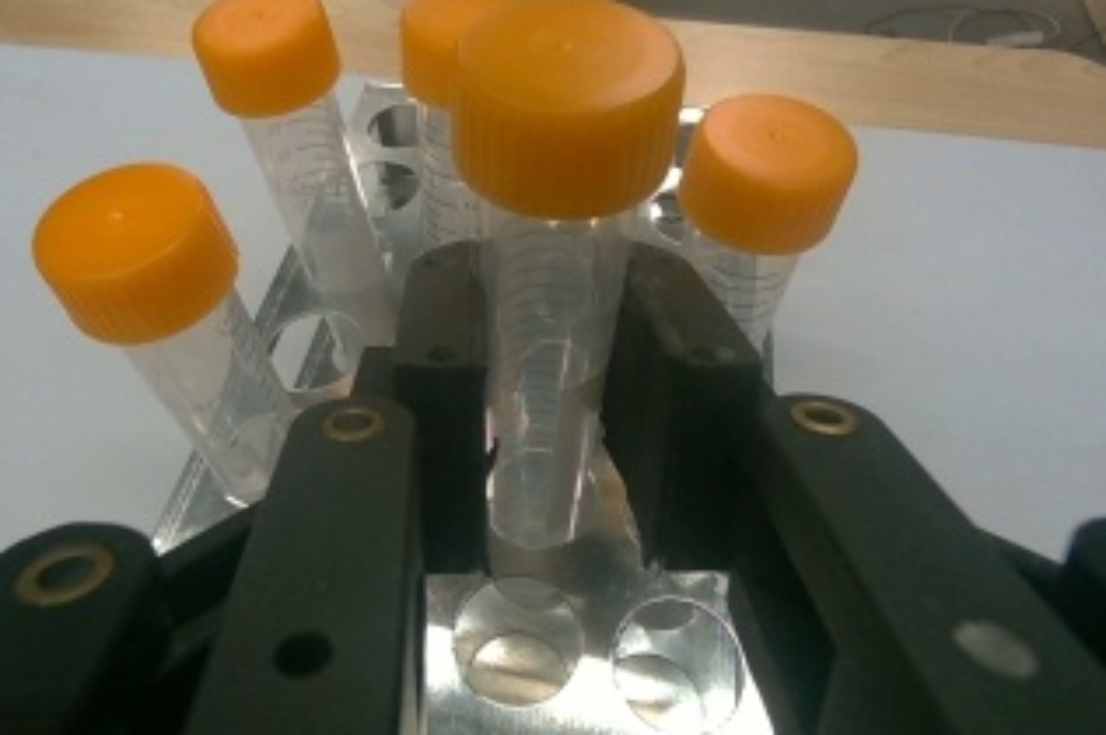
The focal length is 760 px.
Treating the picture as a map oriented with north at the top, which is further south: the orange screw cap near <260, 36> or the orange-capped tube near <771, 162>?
The orange-capped tube.
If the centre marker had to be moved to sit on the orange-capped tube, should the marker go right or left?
Right.
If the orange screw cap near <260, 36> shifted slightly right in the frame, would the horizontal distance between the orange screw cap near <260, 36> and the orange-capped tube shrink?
Yes.
